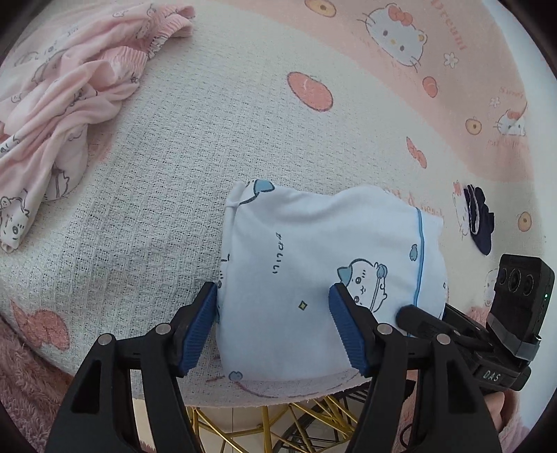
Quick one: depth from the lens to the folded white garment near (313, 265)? 116 millimeters
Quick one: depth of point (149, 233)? 99 millimeters
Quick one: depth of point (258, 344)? 100 millimeters
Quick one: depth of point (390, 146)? 208 millimeters
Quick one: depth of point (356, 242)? 130 millimeters
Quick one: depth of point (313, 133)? 160 millimeters
